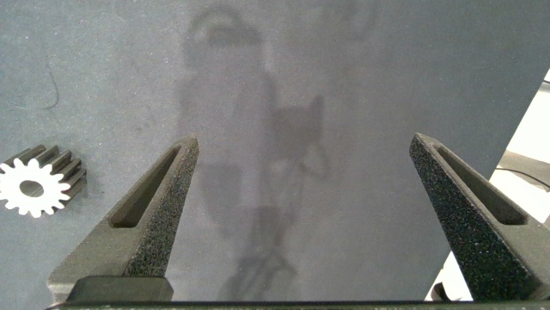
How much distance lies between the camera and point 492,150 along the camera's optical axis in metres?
0.324

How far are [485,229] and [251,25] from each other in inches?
8.22

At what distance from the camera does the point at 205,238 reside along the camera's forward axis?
295 millimetres

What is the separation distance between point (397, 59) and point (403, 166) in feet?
0.382

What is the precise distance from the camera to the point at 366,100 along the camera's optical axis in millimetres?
269

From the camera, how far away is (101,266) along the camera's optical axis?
2.58 inches

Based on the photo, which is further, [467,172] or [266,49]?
[266,49]

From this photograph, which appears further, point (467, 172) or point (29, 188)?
point (29, 188)

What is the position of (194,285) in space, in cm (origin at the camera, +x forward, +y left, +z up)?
(31.7, 9.6, -14.8)

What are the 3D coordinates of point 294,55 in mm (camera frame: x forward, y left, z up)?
(240, -13, 86)

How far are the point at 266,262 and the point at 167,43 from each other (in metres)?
0.248

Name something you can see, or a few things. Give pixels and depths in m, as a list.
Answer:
- toothed gear [39, 182]: 0.222 m

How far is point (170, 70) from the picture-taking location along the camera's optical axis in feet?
0.739

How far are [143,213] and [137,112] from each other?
0.176 m

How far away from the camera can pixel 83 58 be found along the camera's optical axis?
21.0cm

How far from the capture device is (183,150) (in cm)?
11.1

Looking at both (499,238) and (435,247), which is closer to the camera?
(499,238)

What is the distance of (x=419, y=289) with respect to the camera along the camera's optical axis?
1.313ft
